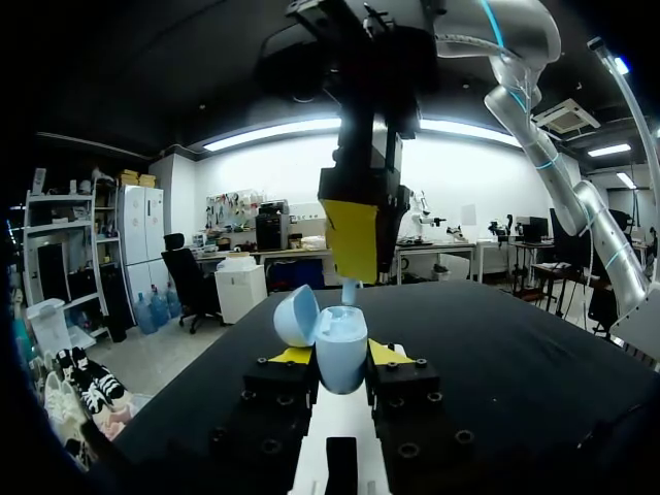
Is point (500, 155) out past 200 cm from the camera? yes
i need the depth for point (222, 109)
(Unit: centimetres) Close to 243.2 cm.
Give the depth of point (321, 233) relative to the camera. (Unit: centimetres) I'd estimate 303.8 cm.
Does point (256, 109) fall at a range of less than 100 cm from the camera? no
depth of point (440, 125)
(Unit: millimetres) Maybe 2434 mm.
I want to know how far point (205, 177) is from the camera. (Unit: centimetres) Maybe 310.6 cm.
